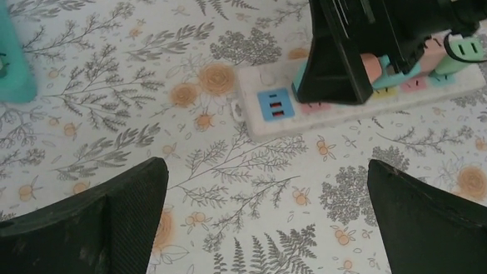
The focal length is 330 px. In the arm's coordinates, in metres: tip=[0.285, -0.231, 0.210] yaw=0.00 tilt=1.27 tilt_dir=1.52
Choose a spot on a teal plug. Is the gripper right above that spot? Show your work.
Teal plug: at (17, 82)
Where the gripper would land: (234, 217)
Gap right in the picture ≈ -0.217 m
Gap up in the picture ≈ 0.116 m
Picture right, in the arm's axes = (cos(yaw), sin(yaw)) = (cos(0.00), sin(0.00)) = (1.000, 0.000)
Picture up, in the arm's axes = (-sin(yaw), cos(yaw)) = (0.000, 1.000)
Move = gap right × picture right + gap up × picture up = -0.217 × (1.000, 0.000) + 0.116 × (0.000, 1.000) = (-0.217, 0.116) m
Target = tip + move = (0.285, -0.231) + (-0.217, 0.116) = (0.068, -0.115) m
Distance to move = √((-0.217)² + 0.116²) = 0.246 m
Lined up (within 0.02 m)? 0.246 ≥ 0.02, so no
